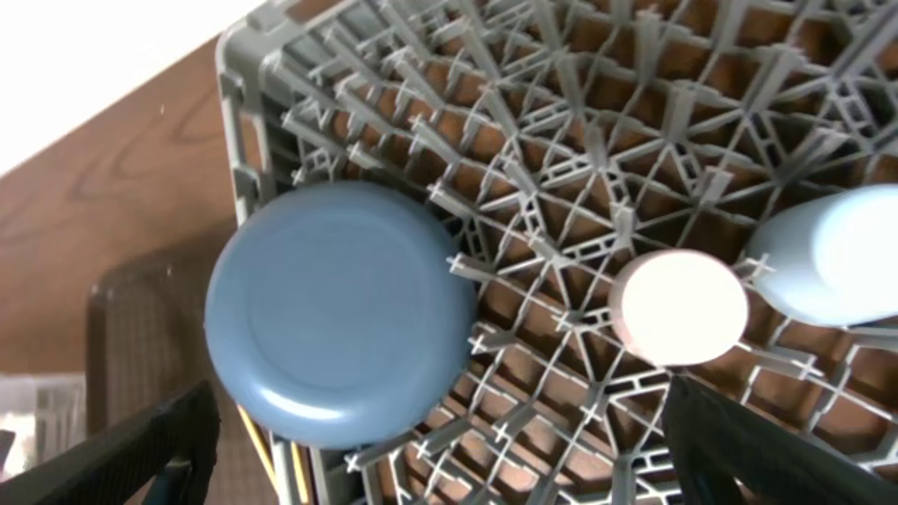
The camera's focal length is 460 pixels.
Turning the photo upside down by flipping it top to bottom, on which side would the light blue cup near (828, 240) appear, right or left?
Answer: Right
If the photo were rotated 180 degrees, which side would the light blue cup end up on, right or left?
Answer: Left
